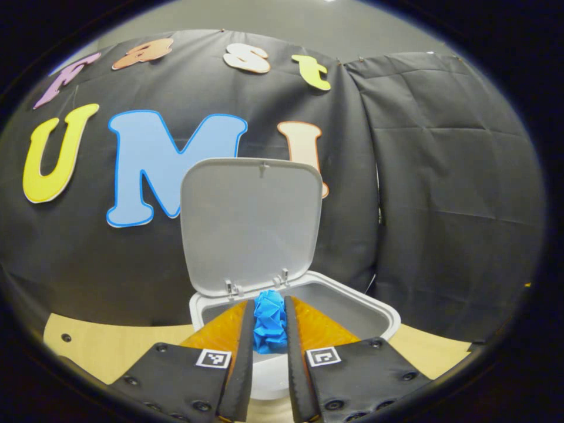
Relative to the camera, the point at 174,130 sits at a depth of 17.7 in.
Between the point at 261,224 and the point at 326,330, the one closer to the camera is the point at 326,330.
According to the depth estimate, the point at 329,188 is 32.6 in from the camera.
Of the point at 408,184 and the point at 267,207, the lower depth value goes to the point at 267,207.
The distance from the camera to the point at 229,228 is 10.4 in.
